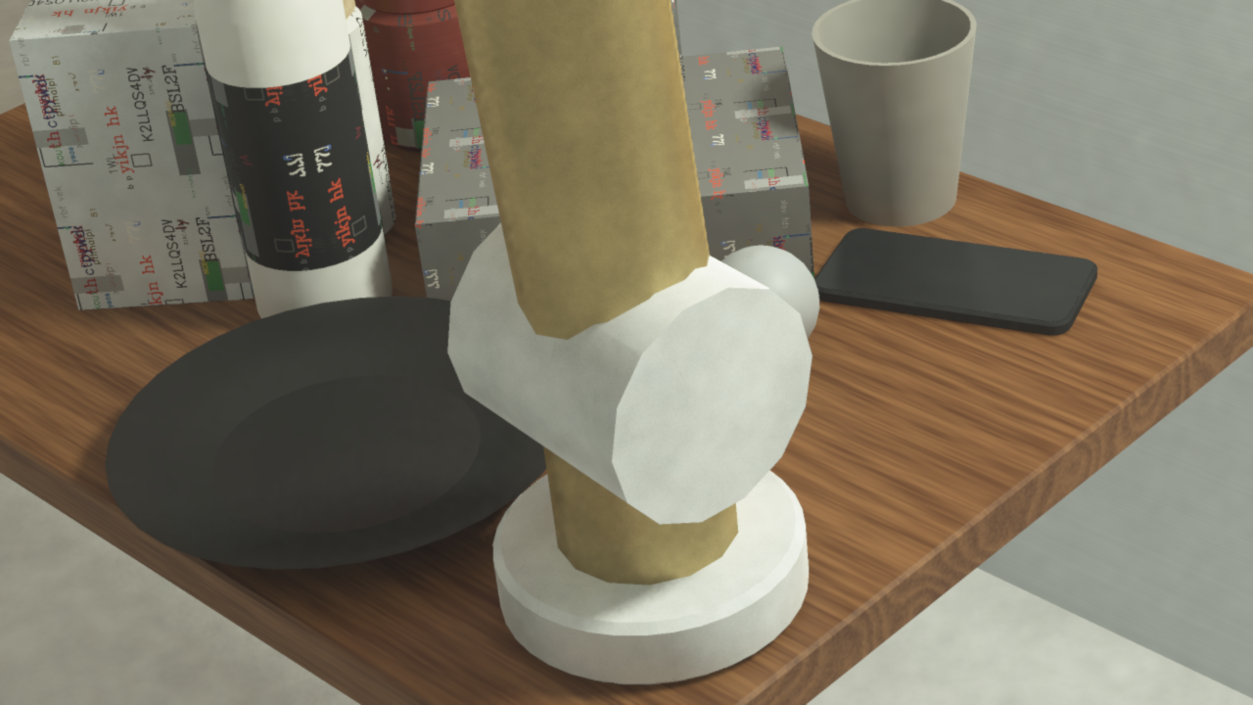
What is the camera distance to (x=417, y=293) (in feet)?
4.487

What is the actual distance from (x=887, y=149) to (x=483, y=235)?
0.740 feet

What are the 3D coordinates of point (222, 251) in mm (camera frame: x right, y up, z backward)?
(-223, 56, -1362)

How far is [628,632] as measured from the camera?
1054 millimetres

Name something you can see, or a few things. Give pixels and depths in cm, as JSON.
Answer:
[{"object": "phone", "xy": [957, 281], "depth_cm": 130.8}, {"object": "cup", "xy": [897, 103], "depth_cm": 132.3}]

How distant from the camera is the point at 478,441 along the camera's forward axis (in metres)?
1.234

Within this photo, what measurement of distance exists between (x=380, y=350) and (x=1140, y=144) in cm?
68.3

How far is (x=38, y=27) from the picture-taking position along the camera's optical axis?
130.3 cm

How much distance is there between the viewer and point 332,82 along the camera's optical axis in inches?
50.22

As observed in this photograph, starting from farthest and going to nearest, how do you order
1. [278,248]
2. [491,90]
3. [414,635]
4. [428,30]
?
1. [428,30]
2. [278,248]
3. [414,635]
4. [491,90]

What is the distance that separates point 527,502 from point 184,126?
0.327 m

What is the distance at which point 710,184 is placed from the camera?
131.7 cm

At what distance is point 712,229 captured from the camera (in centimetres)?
131.9

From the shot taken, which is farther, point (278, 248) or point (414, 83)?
point (414, 83)

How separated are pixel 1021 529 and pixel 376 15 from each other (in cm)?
52.3

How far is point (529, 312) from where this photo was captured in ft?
3.349

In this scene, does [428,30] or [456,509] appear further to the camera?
[428,30]

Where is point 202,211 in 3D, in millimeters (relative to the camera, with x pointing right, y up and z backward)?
(-232, 77, -1349)
